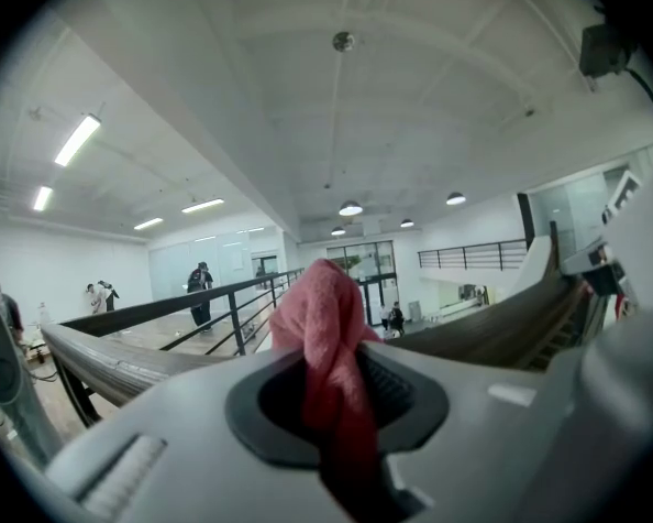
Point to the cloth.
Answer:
[324,316]

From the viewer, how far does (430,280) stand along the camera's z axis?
7807mm

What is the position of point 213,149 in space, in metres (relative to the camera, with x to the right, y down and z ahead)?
(-0.917, -0.909, 1.026)

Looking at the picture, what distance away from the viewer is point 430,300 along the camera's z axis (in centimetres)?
778.2

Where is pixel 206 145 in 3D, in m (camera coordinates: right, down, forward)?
(-0.949, -0.907, 0.961)

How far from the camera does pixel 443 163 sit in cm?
372.7

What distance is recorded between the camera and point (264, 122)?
80.62 inches

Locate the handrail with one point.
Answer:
(118, 366)

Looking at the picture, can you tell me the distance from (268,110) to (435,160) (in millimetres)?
4332

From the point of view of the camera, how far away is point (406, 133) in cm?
282.9

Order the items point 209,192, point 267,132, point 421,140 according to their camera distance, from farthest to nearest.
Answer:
point 209,192
point 421,140
point 267,132

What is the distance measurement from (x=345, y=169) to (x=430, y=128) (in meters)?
2.30

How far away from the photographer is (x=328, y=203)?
19.986 ft

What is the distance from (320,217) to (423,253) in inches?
206.88

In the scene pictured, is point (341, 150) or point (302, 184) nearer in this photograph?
point (341, 150)

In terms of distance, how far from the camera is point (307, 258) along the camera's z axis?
748.1 cm

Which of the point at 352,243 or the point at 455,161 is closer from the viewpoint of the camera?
the point at 455,161

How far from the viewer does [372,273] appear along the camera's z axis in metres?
8.00

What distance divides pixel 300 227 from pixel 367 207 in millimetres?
3093
